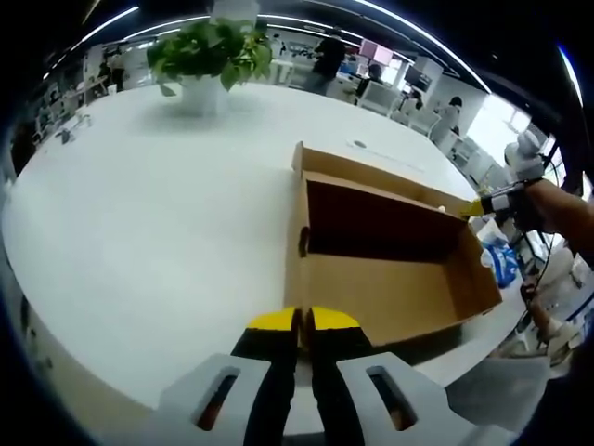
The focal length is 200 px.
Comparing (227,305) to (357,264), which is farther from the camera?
(357,264)

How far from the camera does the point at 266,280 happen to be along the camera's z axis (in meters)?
0.209

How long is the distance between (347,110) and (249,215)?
80.2 centimetres

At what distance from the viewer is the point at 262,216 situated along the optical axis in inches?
10.48

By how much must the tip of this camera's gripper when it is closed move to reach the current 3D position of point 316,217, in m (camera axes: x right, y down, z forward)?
(0.015, -0.054, 0.089)

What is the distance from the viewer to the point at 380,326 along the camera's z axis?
0.182 metres

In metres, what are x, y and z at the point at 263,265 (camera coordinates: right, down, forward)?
(-0.048, 0.051, 0.220)

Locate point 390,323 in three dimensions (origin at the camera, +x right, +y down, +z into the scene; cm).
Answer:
(9.8, 11.7, 18.6)

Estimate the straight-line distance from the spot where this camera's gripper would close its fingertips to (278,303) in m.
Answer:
0.083

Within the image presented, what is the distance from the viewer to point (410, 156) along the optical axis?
615mm

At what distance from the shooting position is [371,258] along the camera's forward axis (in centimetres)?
24.1

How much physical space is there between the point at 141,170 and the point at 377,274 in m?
0.429

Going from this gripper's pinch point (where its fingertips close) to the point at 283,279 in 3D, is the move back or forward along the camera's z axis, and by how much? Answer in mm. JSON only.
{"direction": "forward", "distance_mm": 89}

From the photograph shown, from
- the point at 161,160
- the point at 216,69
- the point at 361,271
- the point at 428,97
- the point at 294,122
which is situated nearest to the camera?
the point at 361,271

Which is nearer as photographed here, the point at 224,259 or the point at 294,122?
the point at 224,259

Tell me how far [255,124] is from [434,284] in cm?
52.3

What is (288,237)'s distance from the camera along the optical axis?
254 millimetres

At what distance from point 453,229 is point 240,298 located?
0.312m

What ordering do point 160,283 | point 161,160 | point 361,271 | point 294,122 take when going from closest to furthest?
point 160,283 < point 361,271 < point 161,160 < point 294,122

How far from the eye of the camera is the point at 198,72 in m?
0.317

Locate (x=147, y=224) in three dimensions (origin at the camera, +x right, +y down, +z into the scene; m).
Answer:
(-0.216, 0.005, 0.205)

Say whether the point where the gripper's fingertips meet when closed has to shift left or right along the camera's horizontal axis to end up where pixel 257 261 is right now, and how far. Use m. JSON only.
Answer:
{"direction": "left", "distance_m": 0.052}

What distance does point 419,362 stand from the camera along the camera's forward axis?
162mm

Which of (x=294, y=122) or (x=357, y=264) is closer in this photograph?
(x=357, y=264)

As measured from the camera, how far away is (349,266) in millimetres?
227

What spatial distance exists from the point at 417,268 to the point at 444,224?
0.253ft

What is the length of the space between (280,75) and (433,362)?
3495 millimetres
